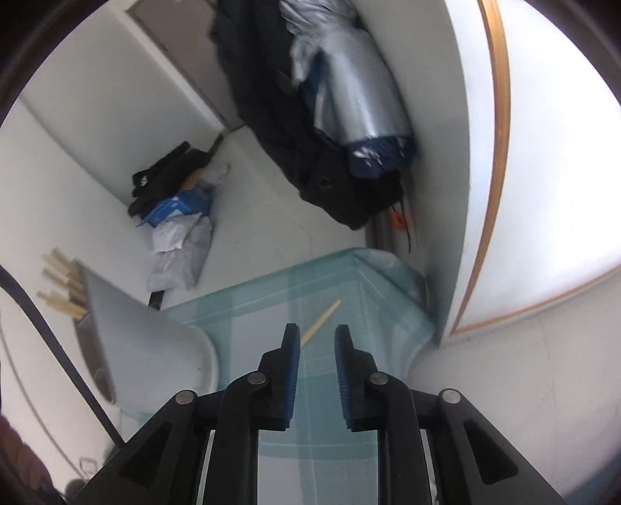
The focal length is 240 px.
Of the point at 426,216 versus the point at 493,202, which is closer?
the point at 493,202

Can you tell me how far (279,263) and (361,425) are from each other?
81.7 centimetres

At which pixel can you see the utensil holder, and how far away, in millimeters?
(148, 342), 162 millimeters

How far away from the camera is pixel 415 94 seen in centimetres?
11.5

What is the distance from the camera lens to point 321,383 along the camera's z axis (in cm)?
17.5

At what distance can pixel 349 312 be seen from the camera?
0.641ft

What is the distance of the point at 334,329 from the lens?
0.193 m

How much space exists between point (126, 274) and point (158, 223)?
353 millimetres

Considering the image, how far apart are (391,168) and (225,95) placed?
7.863 feet

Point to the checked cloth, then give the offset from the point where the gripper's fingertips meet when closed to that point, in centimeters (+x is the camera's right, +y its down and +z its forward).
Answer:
[272,311], offset (-4.6, 0.5, 10.2)

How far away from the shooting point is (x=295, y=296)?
0.746ft

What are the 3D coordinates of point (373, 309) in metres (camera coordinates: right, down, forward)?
(0.052, 0.038, 0.221)

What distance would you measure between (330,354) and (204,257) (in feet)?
3.495

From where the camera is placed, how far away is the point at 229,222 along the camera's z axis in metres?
1.157

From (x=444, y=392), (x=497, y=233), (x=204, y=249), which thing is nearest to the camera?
(x=444, y=392)

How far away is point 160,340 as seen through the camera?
0.580 ft

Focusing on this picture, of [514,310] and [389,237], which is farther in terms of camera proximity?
[389,237]

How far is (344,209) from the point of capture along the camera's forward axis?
320 mm

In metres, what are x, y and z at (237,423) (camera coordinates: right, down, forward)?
(-0.023, 0.043, 0.054)
